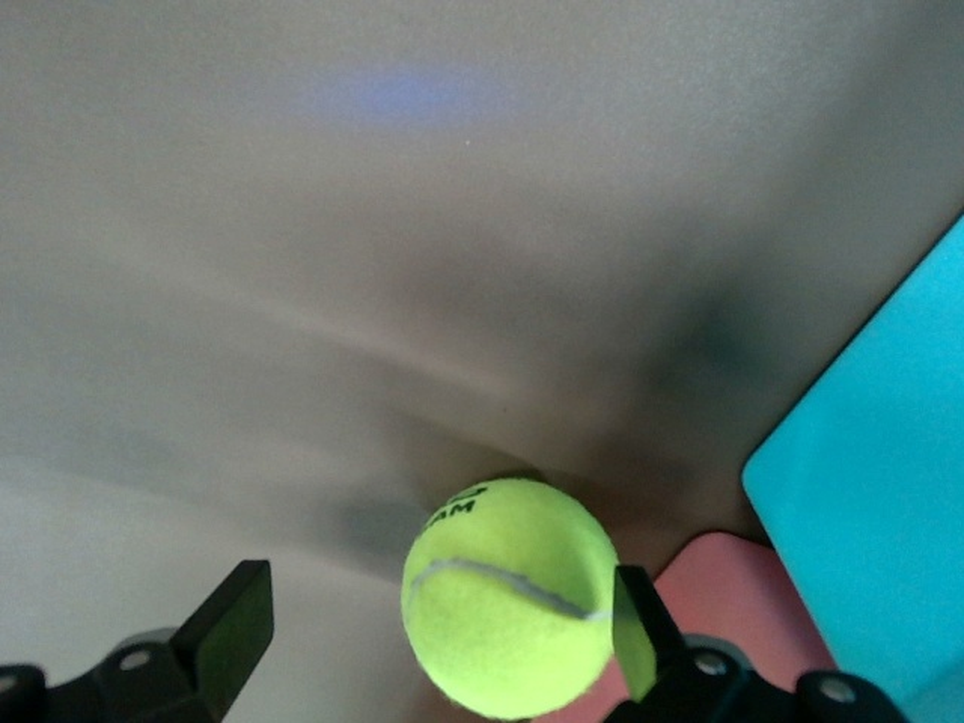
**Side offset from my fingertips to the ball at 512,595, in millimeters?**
18 millimeters right, more or less.

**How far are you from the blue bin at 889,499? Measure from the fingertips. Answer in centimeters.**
Around 11.6 centimeters to the blue bin at 889,499.

